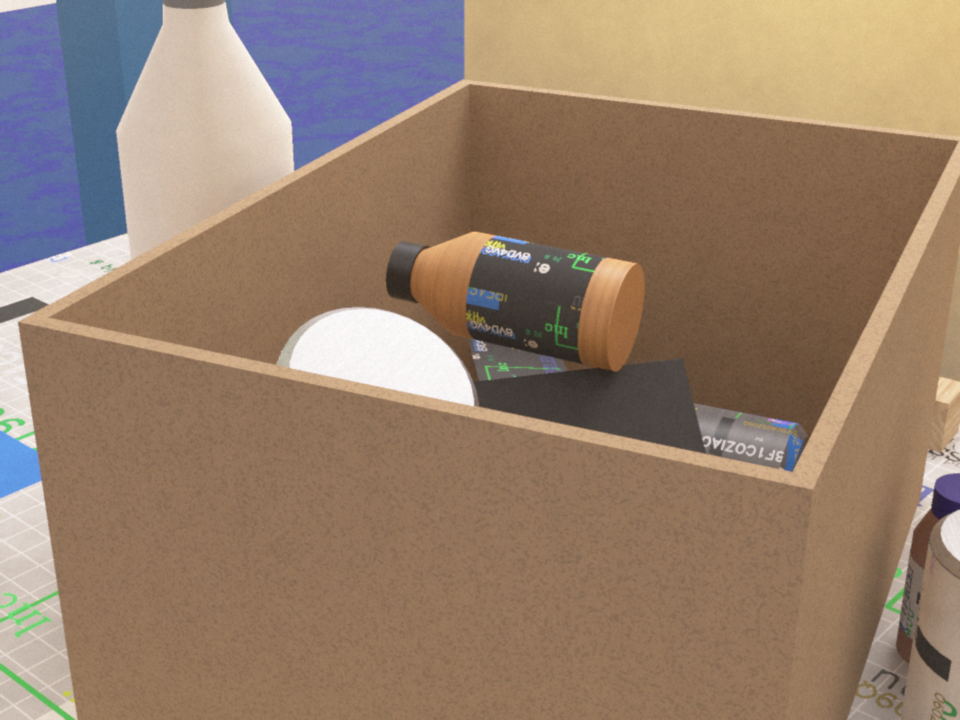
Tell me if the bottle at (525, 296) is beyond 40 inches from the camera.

No

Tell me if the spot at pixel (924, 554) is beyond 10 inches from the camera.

Yes

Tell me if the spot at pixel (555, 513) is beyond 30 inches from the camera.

No

